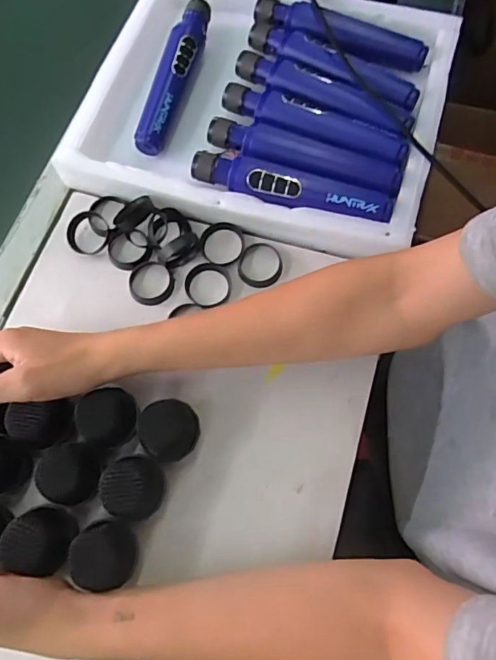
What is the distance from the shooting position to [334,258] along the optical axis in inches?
18.74

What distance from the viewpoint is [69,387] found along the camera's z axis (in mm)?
381

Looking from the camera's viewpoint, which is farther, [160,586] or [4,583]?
[160,586]

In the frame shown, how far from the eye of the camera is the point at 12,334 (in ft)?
1.29

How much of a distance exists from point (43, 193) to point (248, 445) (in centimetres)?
34.0

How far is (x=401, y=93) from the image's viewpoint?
1.591 feet

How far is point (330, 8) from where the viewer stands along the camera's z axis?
1.708ft

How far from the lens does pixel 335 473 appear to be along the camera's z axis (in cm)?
42.2

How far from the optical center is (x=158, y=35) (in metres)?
0.59

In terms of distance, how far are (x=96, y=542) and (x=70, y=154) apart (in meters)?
0.35

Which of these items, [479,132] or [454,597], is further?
[479,132]

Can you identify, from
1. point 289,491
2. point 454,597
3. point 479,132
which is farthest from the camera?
point 479,132

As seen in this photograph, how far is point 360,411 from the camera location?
436 millimetres

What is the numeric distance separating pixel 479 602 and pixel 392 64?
0.48 metres

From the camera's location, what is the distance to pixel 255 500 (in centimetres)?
42.0

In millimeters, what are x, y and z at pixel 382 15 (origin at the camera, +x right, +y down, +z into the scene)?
(146, -344, 523)

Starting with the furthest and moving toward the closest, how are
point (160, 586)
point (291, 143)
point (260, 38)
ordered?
1. point (260, 38)
2. point (291, 143)
3. point (160, 586)

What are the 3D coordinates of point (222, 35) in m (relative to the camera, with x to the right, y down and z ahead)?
(-0.029, -0.339, 0.549)

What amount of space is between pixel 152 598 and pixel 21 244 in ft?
1.16

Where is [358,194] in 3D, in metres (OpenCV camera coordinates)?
(0.100, -0.125, 0.447)

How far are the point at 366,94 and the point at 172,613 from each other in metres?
0.48

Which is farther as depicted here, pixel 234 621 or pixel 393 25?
pixel 393 25

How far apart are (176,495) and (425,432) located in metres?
0.26
